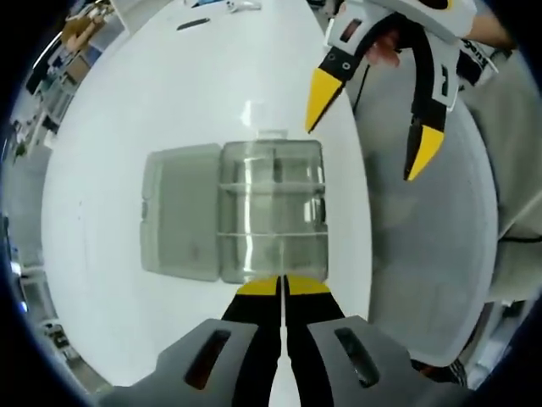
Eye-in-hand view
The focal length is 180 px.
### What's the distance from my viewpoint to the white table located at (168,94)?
0.268 meters

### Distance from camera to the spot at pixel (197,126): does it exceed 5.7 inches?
yes

